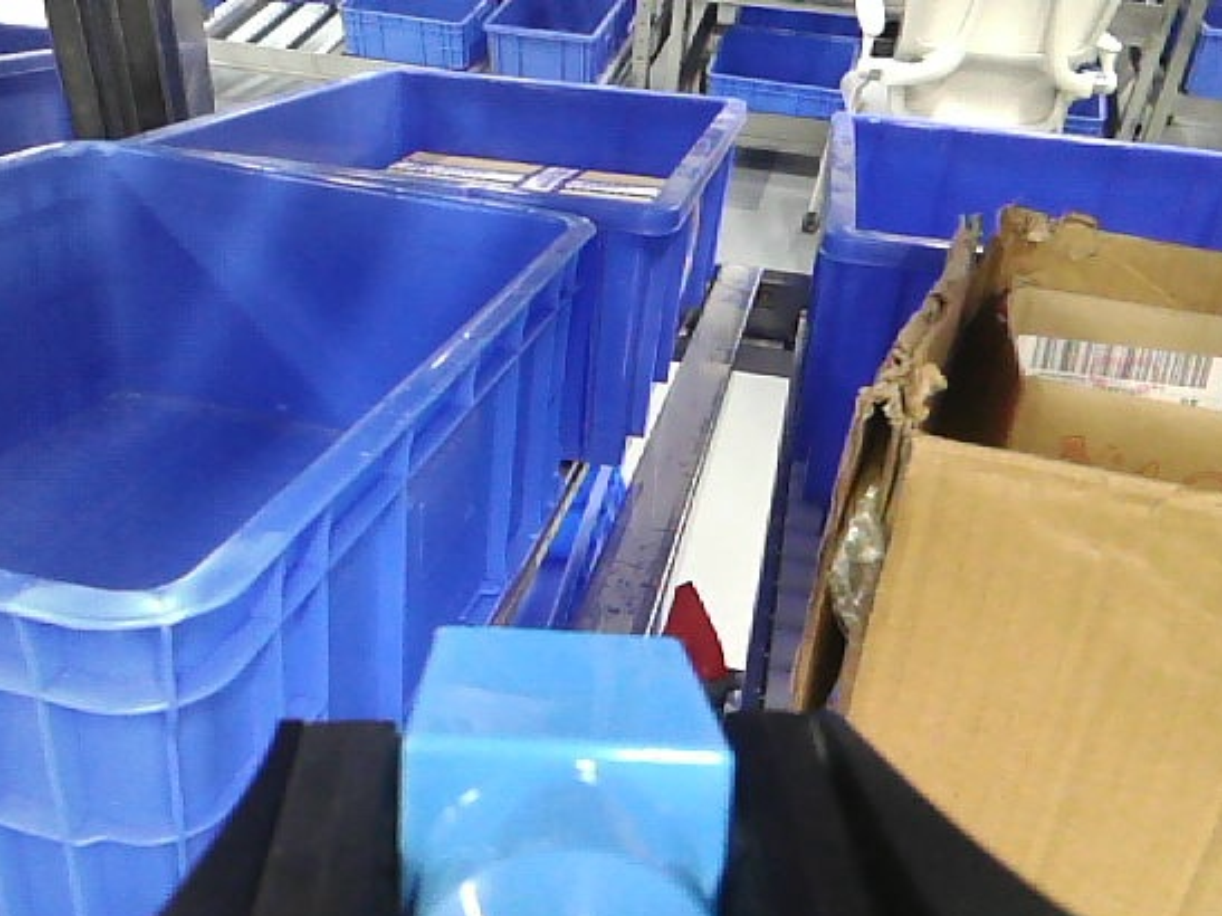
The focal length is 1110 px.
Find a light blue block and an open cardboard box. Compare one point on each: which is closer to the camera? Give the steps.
Light blue block: pixel (568, 807), depth ~ 9.7 cm
Open cardboard box: pixel (1048, 646), depth ~ 30.8 cm
Depths: 9.7 < 30.8
Answer: light blue block
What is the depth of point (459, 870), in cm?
9.4
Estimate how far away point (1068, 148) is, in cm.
92.4
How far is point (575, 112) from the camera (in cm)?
102.7
